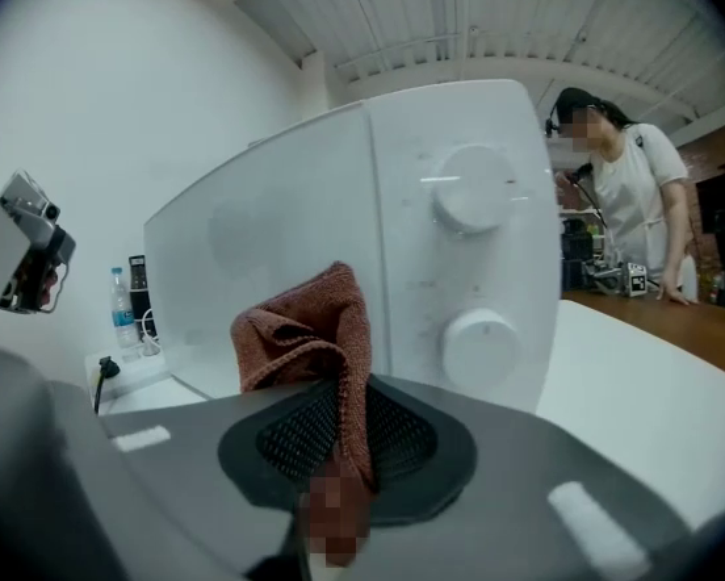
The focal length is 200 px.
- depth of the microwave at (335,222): 10.7 cm.
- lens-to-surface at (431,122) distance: 8.2 cm.
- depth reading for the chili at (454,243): Not found.
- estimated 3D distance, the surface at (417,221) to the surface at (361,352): 7.1 cm.
